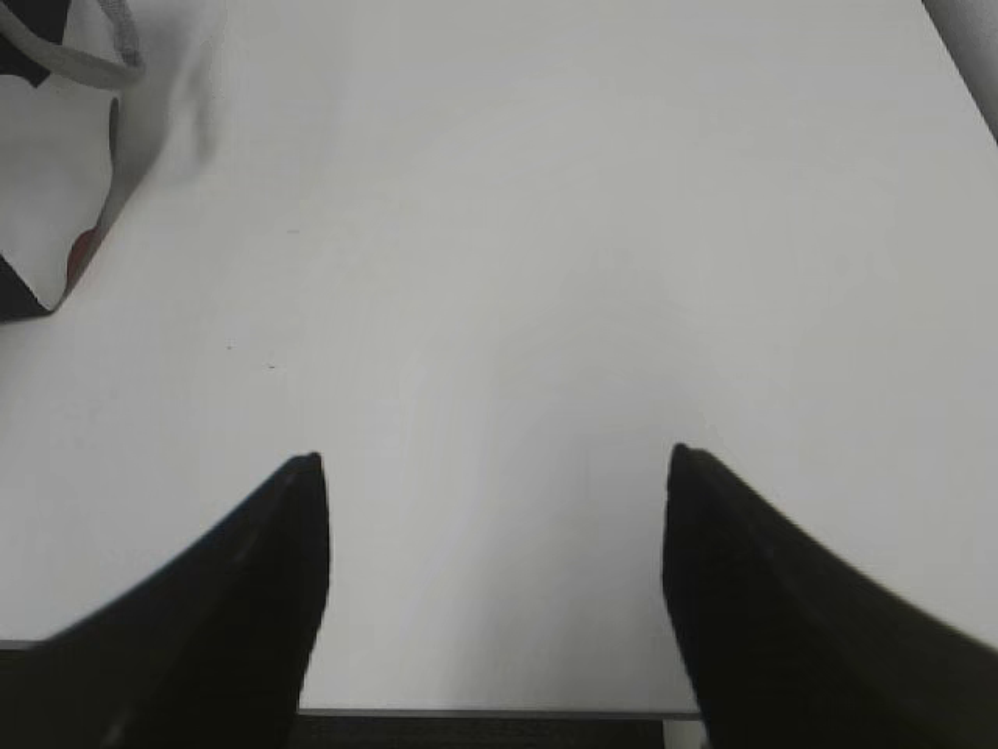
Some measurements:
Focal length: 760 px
Along the line the hand is pointing, how far ahead of the fingertips does the grey strap handle lie in centimetres? Format: JSON
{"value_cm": 32.4}
which direction should the robot hand go, and how much, to face the grey strap handle straight on
Give it in centimetres. Format: JSON Count right and up as positive.
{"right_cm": -20.0, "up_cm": 3.8}
For alignment with the bag at (60, 89), what lateral step should the arm take in centimetres? Format: JSON Count right as positive.
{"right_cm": -22.2}
